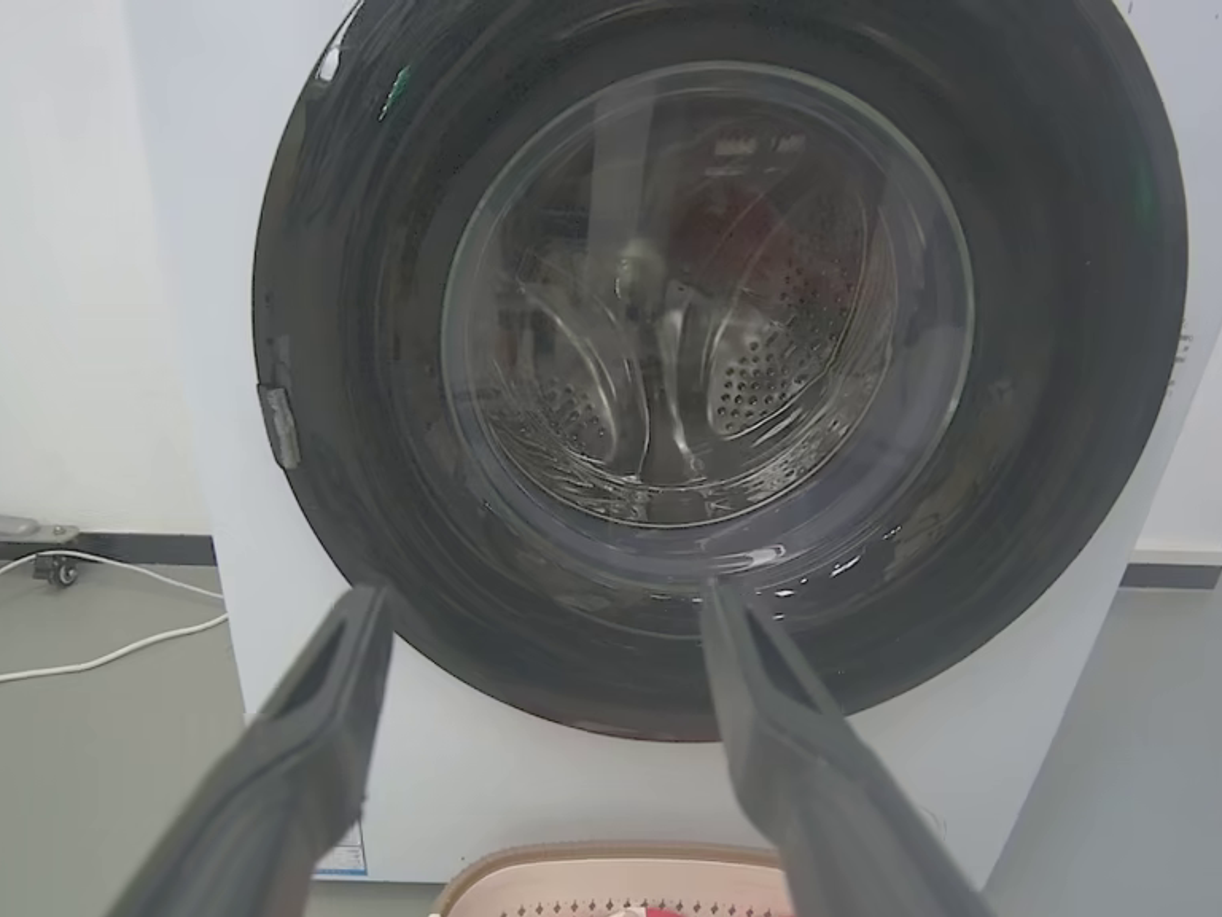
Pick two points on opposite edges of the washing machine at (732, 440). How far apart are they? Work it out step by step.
Real size ≈ 55.7 cm
Endpoints: (198, 440), (1159, 440)
Apparent size = 1159 − 198 = 961 px
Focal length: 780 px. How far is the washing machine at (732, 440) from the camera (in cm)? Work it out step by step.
Distance from the camera = focal length × real size ÷ apparent size = 780 × 55.7 ÷ 961 = 45.2 cm
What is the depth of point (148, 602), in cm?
110.1
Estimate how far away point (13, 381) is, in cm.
105.9
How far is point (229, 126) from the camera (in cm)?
39.6
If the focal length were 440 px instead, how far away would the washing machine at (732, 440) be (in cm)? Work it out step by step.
Distance from the camera = focal length × real size ÷ apparent size = 440 × 55.7 ÷ 961 = 25.5 cm
